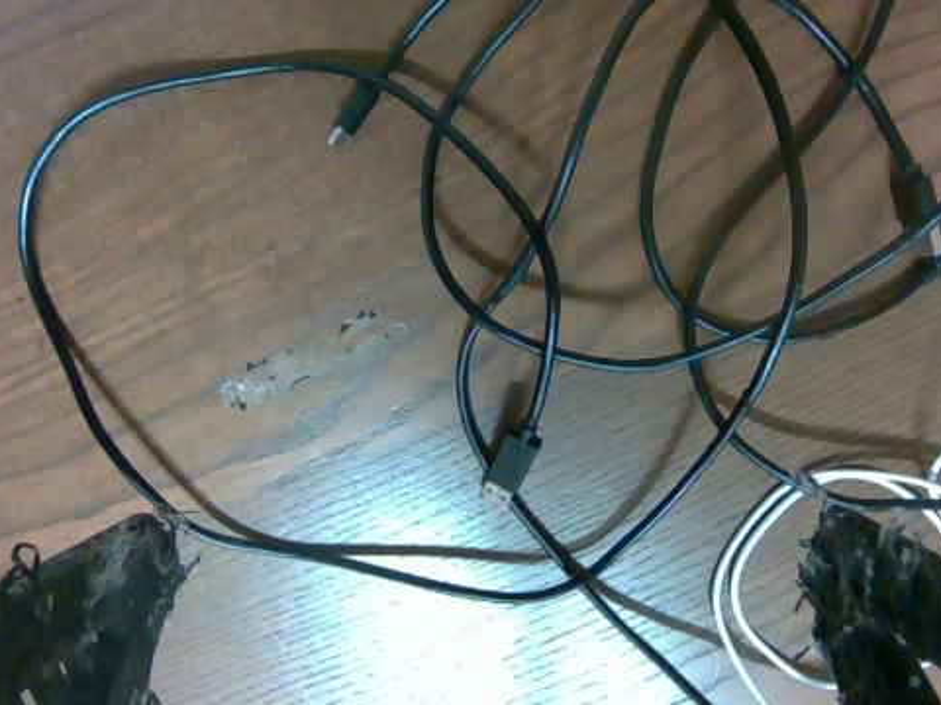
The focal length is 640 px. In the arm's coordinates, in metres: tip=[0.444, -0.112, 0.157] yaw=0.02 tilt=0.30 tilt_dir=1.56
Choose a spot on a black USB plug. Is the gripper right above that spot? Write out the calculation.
Black USB plug: pixel (518, 447)
Going straight down, the gripper lands at: (474, 383)
Offset right in the image ≈ 0.018 m
Offset up in the image ≈ -0.023 m
Image right, in the arm's axes = (cos(yaw), sin(yaw)) = (cos(0.02), sin(0.02)) = (1.000, 0.020)
Image up, in the arm's axes = (-sin(yaw), cos(yaw)) = (-0.020, 1.000)
Move = offset right * image right + offset up * image up = 0.018 * (1.000, 0.020) + (-0.023) * (-0.020, 1.000) = (0.018, -0.023) m
New position = tip + move = (0.444, -0.112) + (0.018, -0.023) = (0.462, -0.135) m
Length of the move = sqrt(0.018^2 + (-0.023)^2) = 0.029 m
Lined up (within 0.02 m)? 0.029 >= 0.02, so no
